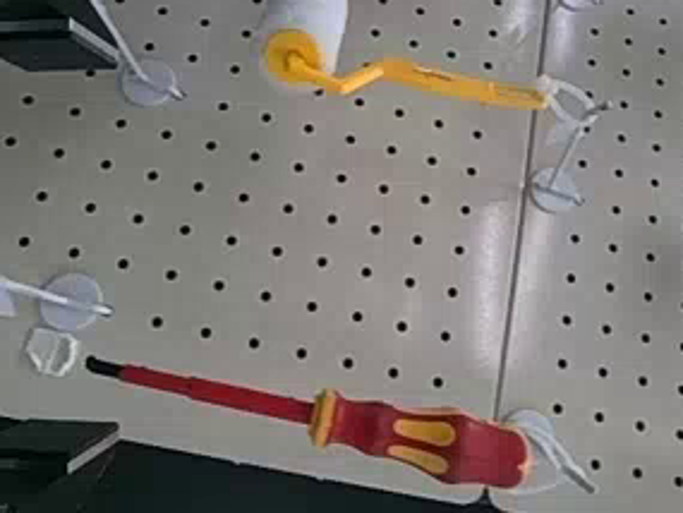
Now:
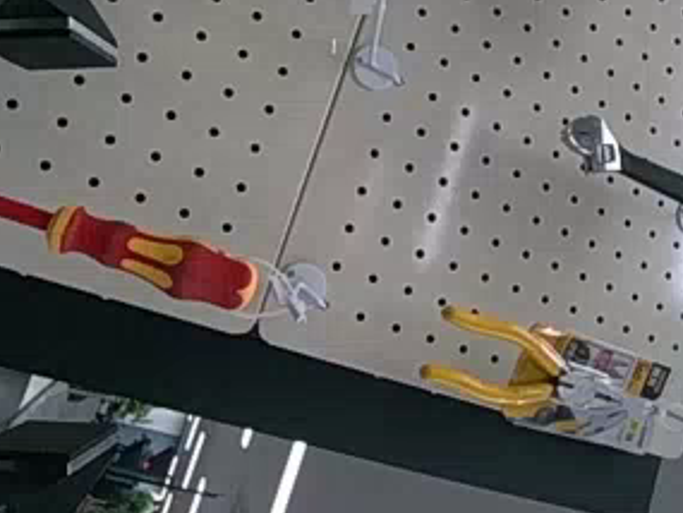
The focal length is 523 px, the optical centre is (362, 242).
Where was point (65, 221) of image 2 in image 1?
[330, 412]
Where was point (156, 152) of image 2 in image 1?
[358, 312]
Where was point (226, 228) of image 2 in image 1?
[437, 384]
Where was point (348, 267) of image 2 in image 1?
[570, 407]
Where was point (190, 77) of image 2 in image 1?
[380, 232]
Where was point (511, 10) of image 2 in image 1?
[672, 110]
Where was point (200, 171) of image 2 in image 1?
[402, 325]
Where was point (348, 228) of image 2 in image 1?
[561, 364]
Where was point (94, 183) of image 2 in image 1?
[302, 354]
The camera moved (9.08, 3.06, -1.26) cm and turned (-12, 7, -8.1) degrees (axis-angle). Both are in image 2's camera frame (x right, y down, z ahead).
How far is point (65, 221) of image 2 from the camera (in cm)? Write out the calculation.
In image 1: (330, 412)
Lens distortion: small
Without the rotation = (330, 412) rotated by (12, -7, 8.1) degrees = (252, 289)
Parallax in x = 252 - 65 = 187 px
Pixels from centre = 252 - 362 = -110 px
Depth = (focal length * move right - pixels from centre * move ahead) / parallax = (523 * 9.08 - (-110) * (-1.26)) / 187 = (4748.84 - 138.6) / 187 = 4610.24 / 187 = 24.7 cm
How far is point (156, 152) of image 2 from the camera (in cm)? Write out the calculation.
In image 1: (358, 312)
Lens distortion: small
Without the rotation = (358, 312) rotated by (12, -7, 8.1) degrees = (292, 197)
Parallax in x = 292 - 156 = 136 px
Pixels from centre = 292 - 362 = -70 px
Depth = (focal length * move right - pixels from centre * move ahead) / parallax = (523 * 9.08 - (-70) * (-1.26)) / 136 = (4748.84 - 88.2) / 136 = 4660.64 / 136 = 34.3 cm
